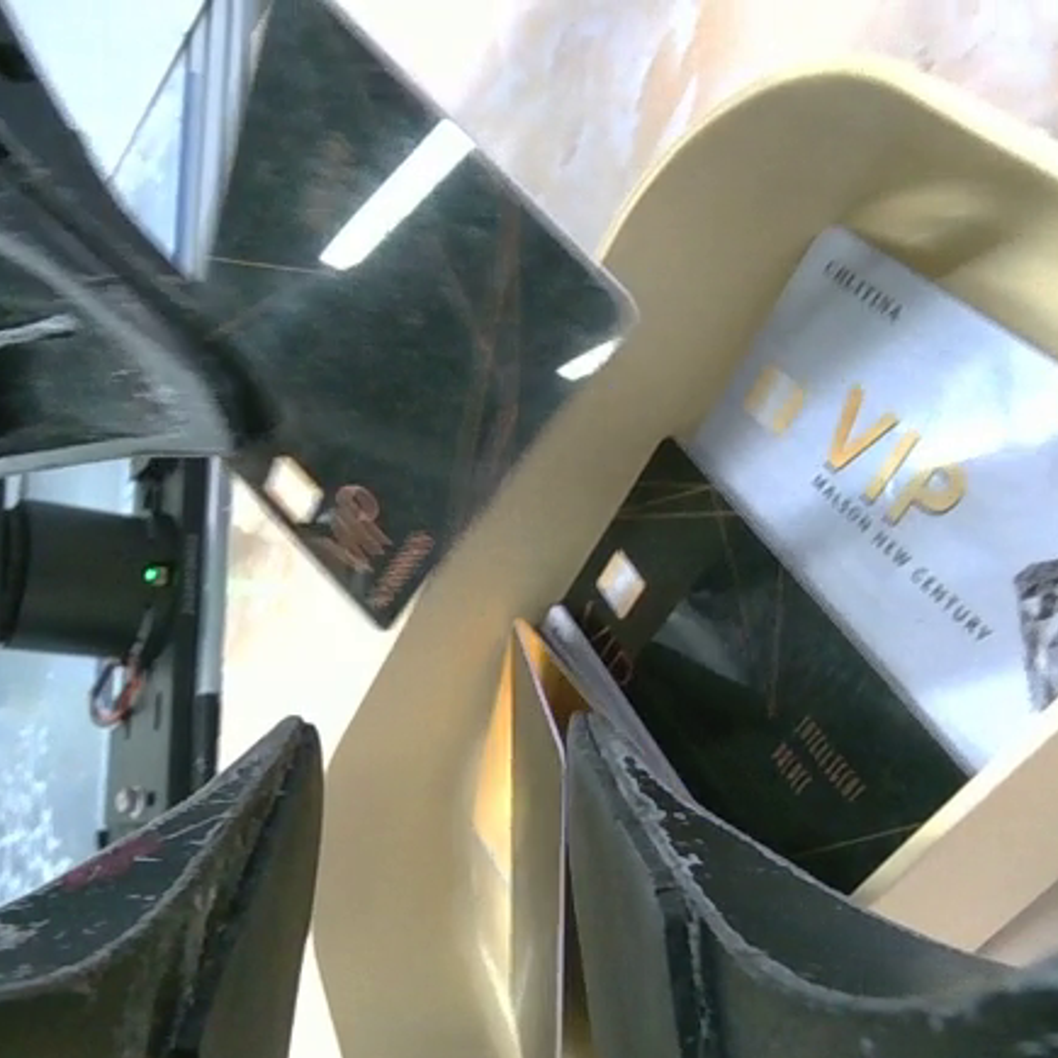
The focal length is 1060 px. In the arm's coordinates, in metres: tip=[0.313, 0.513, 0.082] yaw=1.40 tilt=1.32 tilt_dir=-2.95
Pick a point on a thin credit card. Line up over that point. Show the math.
Thin credit card: at (417, 314)
Going straight down, the gripper lands at: (687, 758)
Error right in the picture ≈ 0.027 m (measured parallel to the ground, though from here the point appears left of the landing spot)
Error up in the picture ≈ 0.046 m
Picture right, in the arm's axes = (cos(yaw), sin(yaw)) = (cos(1.40), sin(1.40)) = (0.170, 0.985)
Picture up, in the arm's axes = (-sin(yaw), cos(yaw)) = (-0.985, 0.170)
Move = error right × picture right + error up × picture up = 0.027 × (0.170, 0.985) + 0.046 × (-0.985, 0.170) = (-0.041, 0.034) m
Goal = tip + move = (0.313, 0.513) + (-0.041, 0.034) = (0.272, 0.547) m
Distance to move = √((-0.041)² + 0.034²) = 0.053 m
Already lined up (within 0.02 m)? 0.053 ≥ 0.02, so no
